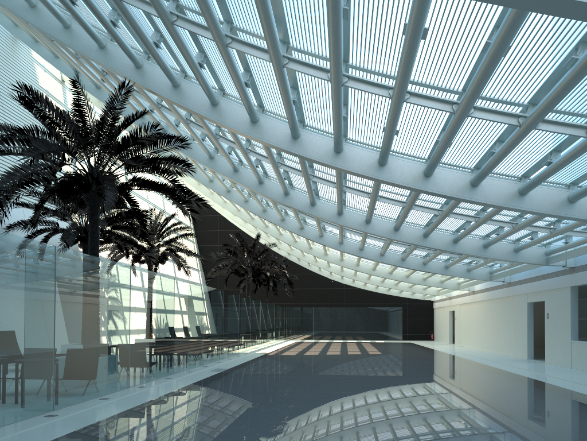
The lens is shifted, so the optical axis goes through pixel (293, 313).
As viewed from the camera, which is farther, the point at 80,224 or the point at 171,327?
the point at 80,224

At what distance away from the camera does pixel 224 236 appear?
42271mm

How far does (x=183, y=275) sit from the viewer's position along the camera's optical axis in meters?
36.6

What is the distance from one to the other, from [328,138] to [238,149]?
3.85m

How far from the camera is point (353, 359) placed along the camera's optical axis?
66.4ft

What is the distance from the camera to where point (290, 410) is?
842 centimetres

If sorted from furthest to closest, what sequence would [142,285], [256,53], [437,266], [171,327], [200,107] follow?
[437,266] > [171,327] > [142,285] > [200,107] > [256,53]

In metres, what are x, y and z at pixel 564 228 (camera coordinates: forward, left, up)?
(12.30, -6.66, 2.10)

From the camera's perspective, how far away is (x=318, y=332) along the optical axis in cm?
4002

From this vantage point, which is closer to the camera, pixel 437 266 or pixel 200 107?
pixel 200 107

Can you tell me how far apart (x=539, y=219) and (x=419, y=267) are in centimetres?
1055

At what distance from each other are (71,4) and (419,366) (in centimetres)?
1380

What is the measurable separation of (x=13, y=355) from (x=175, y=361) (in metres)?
6.85

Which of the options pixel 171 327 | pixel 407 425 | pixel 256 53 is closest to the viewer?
pixel 407 425

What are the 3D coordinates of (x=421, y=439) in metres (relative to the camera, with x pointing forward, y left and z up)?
(6.35, -1.63, -1.60)

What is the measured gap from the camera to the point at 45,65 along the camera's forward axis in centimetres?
2265

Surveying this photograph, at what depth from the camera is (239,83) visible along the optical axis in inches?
350

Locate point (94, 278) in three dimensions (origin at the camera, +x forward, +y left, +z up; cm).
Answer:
(930, 370, 65)

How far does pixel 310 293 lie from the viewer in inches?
1632

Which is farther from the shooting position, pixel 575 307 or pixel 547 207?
pixel 575 307

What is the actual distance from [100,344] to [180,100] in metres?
5.48

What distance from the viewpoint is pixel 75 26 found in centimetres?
1107

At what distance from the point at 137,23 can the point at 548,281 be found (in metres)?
15.3
